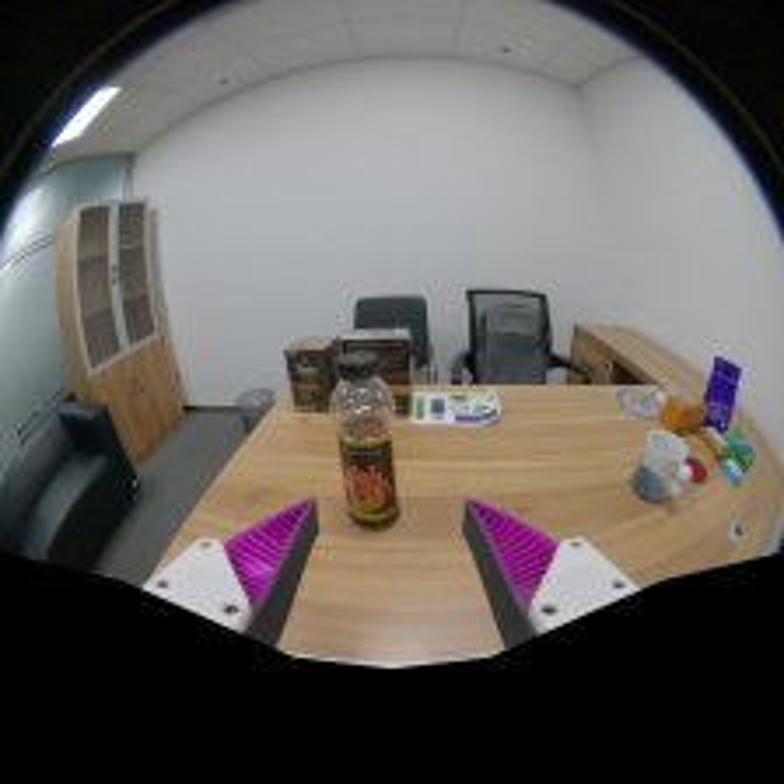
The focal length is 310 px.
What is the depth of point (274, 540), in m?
0.105
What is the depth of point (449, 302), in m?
1.753
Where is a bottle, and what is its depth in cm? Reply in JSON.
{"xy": [362, 407], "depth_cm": 30.9}
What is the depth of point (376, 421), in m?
0.318
